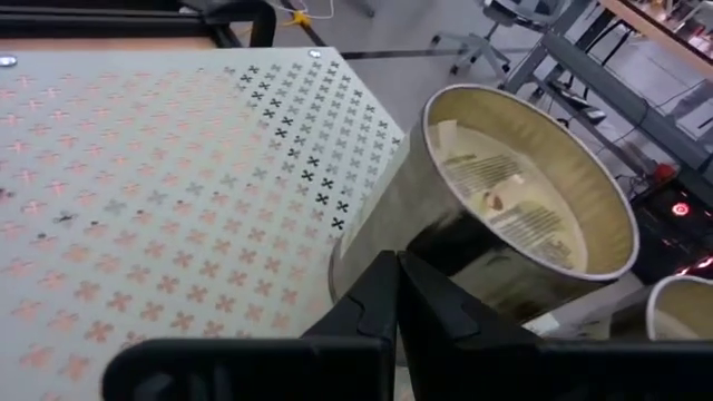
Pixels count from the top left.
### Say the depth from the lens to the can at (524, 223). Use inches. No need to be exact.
4

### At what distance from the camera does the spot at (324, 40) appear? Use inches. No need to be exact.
89

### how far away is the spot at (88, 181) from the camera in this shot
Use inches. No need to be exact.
5

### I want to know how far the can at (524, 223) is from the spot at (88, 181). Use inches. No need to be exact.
6

